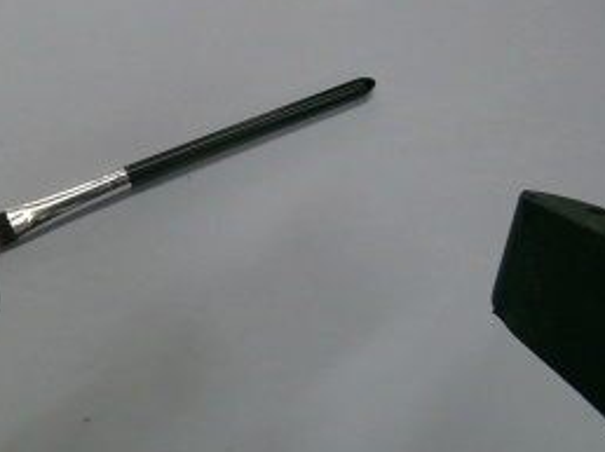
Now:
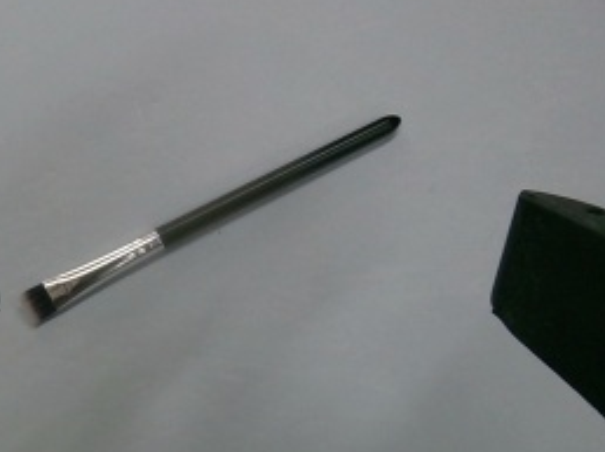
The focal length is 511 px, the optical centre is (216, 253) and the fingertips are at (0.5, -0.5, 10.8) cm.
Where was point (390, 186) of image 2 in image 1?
[362, 142]
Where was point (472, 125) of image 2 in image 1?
[446, 92]
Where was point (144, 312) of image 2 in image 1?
[105, 246]
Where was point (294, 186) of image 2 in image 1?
[266, 137]
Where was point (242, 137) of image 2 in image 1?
[217, 89]
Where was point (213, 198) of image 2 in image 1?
[183, 143]
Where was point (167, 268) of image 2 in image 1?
[134, 208]
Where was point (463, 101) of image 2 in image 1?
[438, 70]
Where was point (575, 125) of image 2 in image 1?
[551, 100]
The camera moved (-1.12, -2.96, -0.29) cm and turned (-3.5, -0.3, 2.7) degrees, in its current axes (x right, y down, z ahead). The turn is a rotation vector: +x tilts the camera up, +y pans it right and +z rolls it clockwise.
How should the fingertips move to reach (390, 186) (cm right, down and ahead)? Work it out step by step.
In image 1: (362, 142)
Lens distortion: small
With the camera's turn undone = (362, 142) rotated by (3.5, 0.3, -2.7) degrees = (361, 102)
Shift in y = 102 - 186 = -84 px
Pixels from centre = 102 - 253 = -151 px
Depth = (focal length * move down - pixels from centre * move ahead) / shift = (511 * (-2.96) - (-151) * (-0.29)) / (-84) = (-1512.56 - 43.79) / (-84) = -1556.35 / (-84) = 18.5 cm
Right of the camera = (x - centre x) * depth / focal length = (390 - 216) * 18.5 / 511 = 6.3 cm
Down from the camera = (y - centre y) * depth / focal length = (186 - 253) * 18.5 / 511 = -2.4 cm
Offset = (right, down, depth) - fingertips = (6.3, -2.4, 18.5) - (0.5, -0.5, 10.8) = (5.8, -1.9, 7.7) cm
Is that point where the fingertips would close? no
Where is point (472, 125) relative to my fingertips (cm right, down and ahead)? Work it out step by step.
In image 1: (446, 92)
Lens distortion: small
With the camera's turn undone = (446, 92) rotated by (3.5, 0.3, -2.7) degrees = (446, 45)
Shift in y = 45 - 125 = -80 px
Pixels from centre = 45 - 253 = -208 px
Depth = (focal length * move down - pixels from centre * move ahead) / shift = (511 * (-2.96) - (-208) * (-0.29)) / (-80) = (-1512.56 - 60.32) / (-80) = -1572.88 / (-80) = 19.7 cm
Right of the camera = (x - centre x) * depth / focal length = (472 - 216) * 19.7 / 511 = 9.9 cm
Down from the camera = (y - centre y) * depth / focal length = (125 - 253) * 19.7 / 511 = -4.9 cm
Offset = (right, down, depth) - fingertips = (9.9, -4.9, 19.7) - (0.5, -0.5, 10.8) = (9.4, -4.4, 8.9) cm
Is that point where the fingertips would close? no
